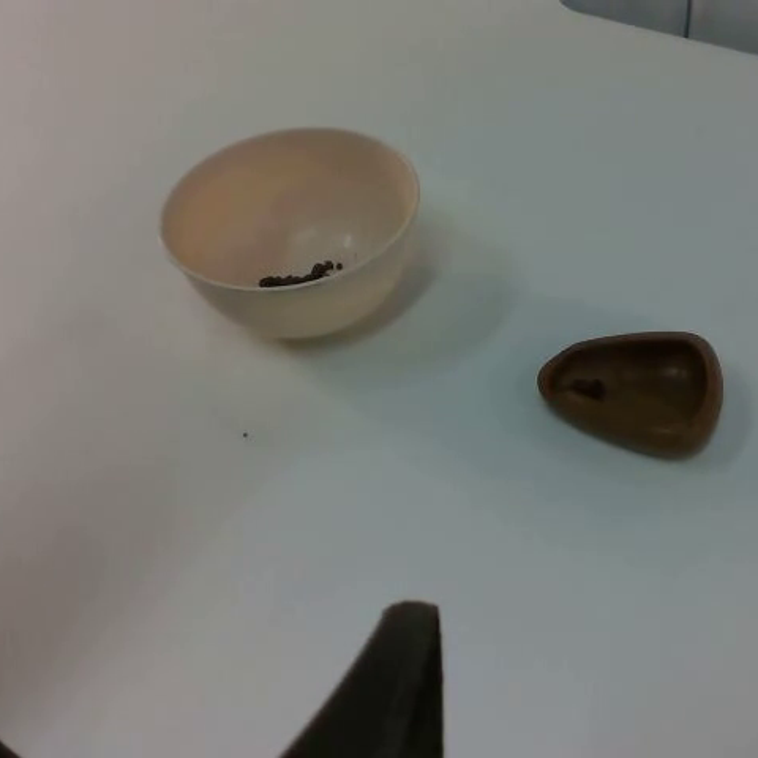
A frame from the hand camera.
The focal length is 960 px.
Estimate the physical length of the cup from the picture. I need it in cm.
approximately 9.3cm

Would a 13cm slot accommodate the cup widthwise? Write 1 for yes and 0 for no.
1

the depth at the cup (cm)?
approximately 51.4cm

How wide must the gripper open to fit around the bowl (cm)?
approximately 14.0cm

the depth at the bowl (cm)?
approximately 61.1cm

